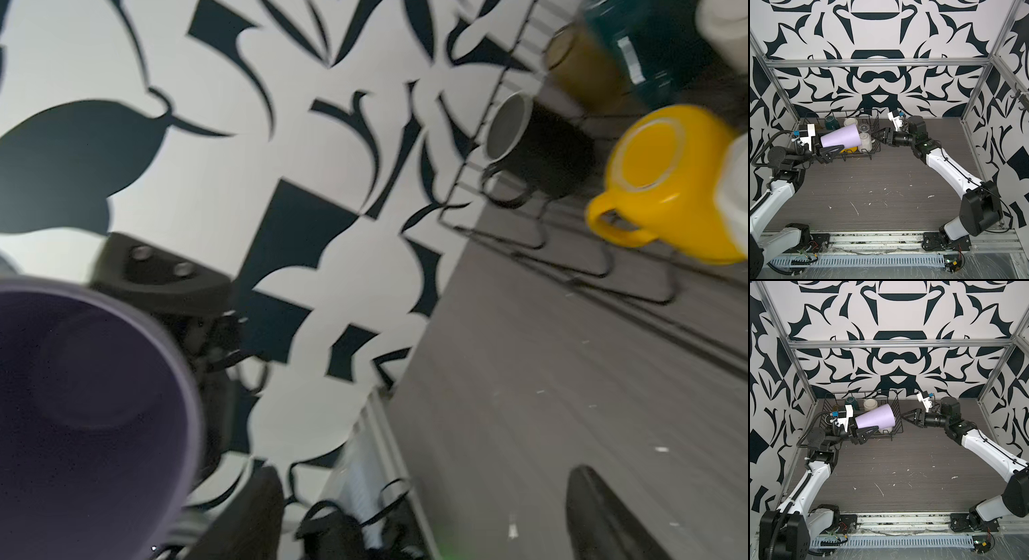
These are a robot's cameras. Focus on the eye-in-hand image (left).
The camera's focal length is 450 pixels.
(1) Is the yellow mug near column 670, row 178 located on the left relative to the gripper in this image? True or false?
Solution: false
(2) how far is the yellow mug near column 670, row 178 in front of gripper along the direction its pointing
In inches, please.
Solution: ~7.8 inches
